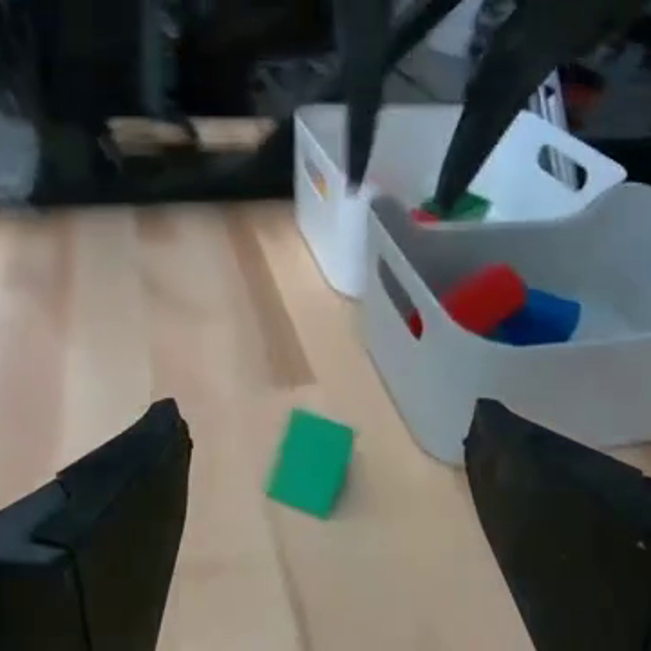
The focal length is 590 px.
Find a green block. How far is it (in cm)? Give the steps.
Position in the image: (310, 460)
Edges: (297, 509), (327, 418)
Size in pixels = √((327 - 297)² + (509 - 418)²) = 96 px
Actual size ≈ 4.2 cm
Depth = focal length · actual size / size in pixels = 590 · 4.2 / 96 = 25.8 cm
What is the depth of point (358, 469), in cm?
27.6
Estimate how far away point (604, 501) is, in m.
0.07
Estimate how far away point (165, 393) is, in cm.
30.7
